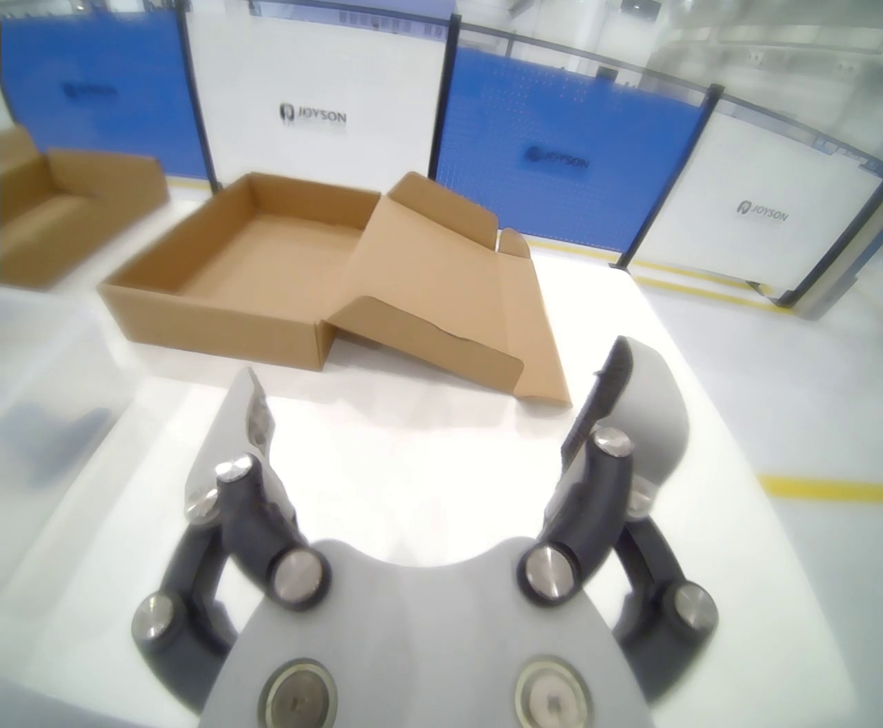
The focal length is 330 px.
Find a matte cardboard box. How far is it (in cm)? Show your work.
Location: (277, 264)
Opposite edges: (157, 242), (541, 296)
Apparent size = √((541 - 157)² + (296 - 242)²) = 388 px
Actual size ≈ 48.9 cm
Depth = focal length × actual size / apparent size = 330 × 48.9 / 388 = 41.6 cm
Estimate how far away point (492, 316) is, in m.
0.419
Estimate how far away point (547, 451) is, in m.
0.312
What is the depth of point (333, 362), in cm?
34.9
